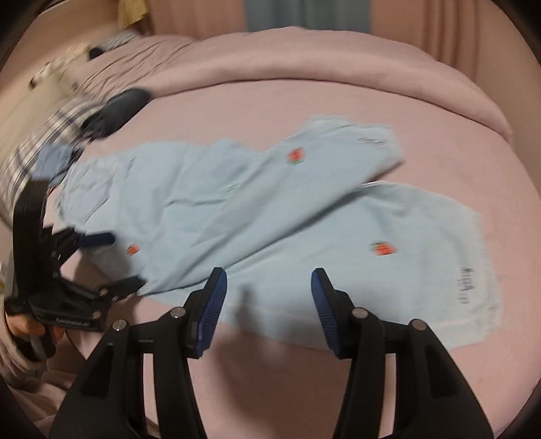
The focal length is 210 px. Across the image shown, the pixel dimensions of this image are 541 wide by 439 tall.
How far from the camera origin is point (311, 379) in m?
0.128

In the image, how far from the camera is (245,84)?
484mm

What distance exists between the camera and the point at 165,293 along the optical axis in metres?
0.180

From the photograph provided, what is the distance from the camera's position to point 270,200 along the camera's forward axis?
0.736ft

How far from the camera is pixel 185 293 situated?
0.585 feet

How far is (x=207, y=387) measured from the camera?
129 mm

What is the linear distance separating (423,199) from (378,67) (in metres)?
0.374

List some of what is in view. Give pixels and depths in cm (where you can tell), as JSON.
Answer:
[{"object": "folded pink duvet", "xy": [338, 64], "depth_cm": 38.0}, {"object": "striped pillow", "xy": [37, 142]}, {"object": "pants", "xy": [237, 209], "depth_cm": 22.3}]

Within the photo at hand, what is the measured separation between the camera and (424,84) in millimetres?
317

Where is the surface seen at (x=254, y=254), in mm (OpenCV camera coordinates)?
(-16, 31, 192)

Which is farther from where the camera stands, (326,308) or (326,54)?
(326,54)

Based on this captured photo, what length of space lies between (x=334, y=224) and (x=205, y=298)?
0.489 feet

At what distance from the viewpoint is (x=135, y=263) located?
0.199 m

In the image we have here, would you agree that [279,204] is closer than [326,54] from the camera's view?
Yes

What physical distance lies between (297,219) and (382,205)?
0.315 feet

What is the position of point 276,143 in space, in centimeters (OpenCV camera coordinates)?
(0.6, -11.6, 29.9)

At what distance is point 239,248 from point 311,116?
27.6cm

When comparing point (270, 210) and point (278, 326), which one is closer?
point (278, 326)
